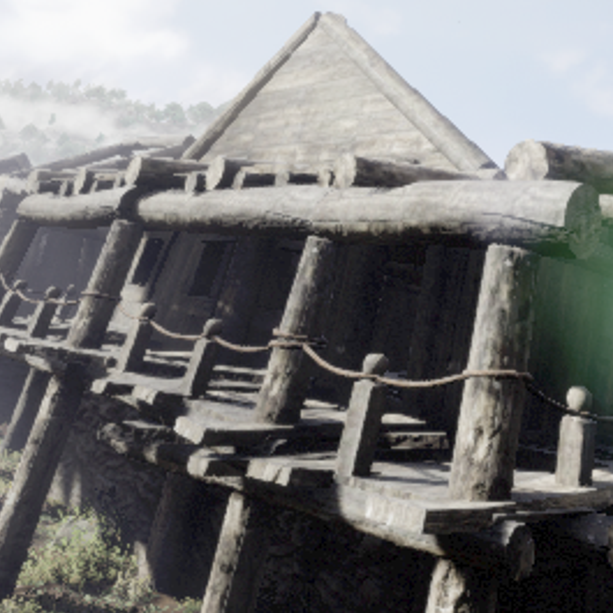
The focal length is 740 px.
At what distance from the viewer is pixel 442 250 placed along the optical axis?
8948 mm

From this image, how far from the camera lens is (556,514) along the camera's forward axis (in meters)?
5.30

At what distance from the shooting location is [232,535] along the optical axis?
7.04 m

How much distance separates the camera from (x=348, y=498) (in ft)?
19.5

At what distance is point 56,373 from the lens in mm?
10293

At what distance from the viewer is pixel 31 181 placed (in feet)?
46.7

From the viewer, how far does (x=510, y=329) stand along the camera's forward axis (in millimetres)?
5352

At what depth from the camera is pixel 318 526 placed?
959cm

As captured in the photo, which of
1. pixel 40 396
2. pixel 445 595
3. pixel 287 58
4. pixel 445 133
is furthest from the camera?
pixel 40 396

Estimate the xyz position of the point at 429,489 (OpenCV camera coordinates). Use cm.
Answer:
(94, 128, 576)

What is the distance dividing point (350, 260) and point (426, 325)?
191 cm

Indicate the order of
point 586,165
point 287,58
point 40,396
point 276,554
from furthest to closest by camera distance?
1. point 40,396
2. point 287,58
3. point 276,554
4. point 586,165

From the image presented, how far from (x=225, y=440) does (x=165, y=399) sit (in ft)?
5.18

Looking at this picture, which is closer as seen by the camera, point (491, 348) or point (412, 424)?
point (491, 348)

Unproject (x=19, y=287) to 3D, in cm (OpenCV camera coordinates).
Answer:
(-448, -44, 1289)

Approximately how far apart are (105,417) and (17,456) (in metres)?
3.92

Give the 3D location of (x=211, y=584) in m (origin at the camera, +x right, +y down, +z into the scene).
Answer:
(-0.71, 2.23, 7.08)

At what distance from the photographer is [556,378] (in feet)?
30.0

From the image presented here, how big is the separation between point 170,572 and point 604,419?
23.1ft

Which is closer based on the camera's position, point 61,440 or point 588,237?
point 588,237

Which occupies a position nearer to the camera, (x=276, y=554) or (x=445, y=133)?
(x=445, y=133)

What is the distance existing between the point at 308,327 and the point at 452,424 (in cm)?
203

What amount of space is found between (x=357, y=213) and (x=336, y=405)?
329 centimetres
